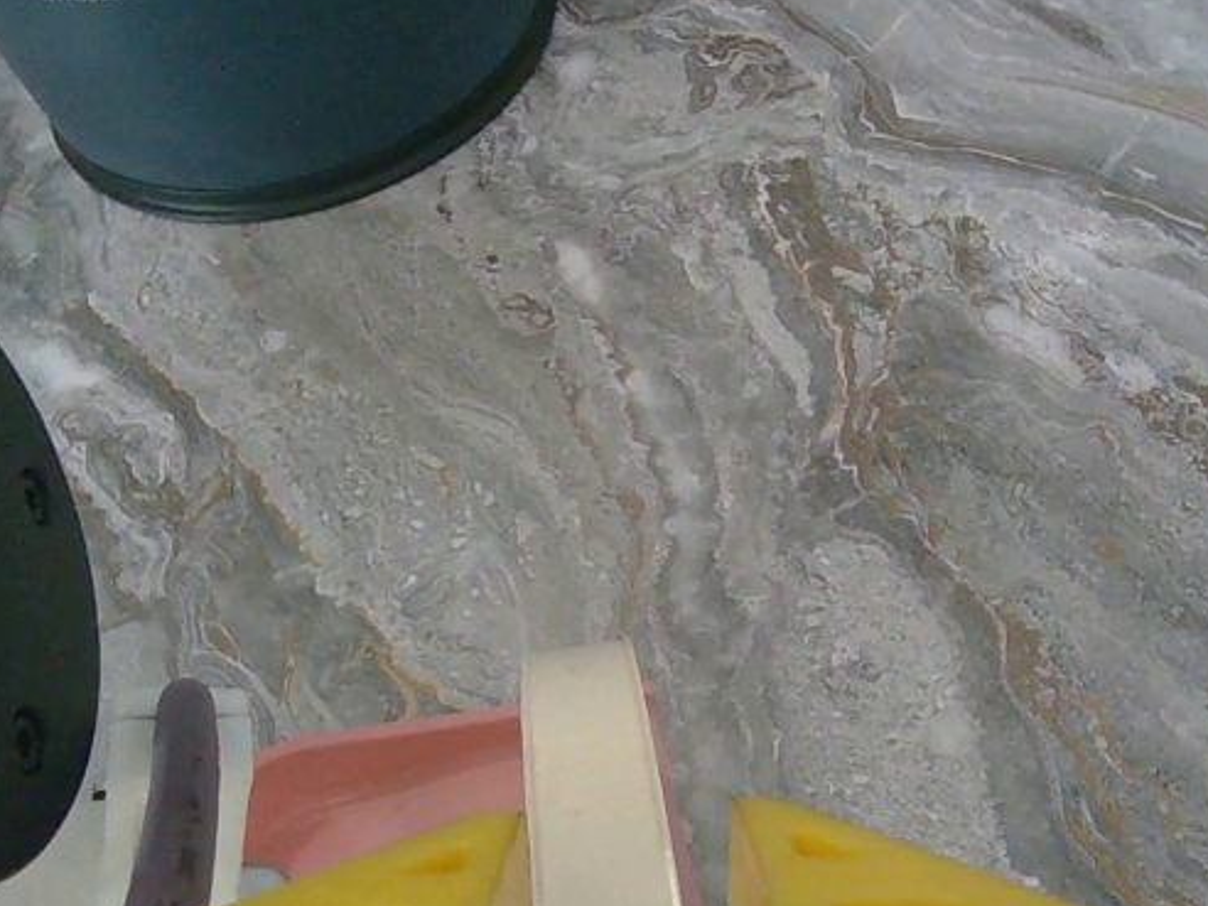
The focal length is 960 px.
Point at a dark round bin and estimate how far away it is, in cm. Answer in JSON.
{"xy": [234, 57], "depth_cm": 32.2}
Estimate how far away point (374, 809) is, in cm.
26.3
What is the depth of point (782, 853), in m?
0.078
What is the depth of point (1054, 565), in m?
0.276
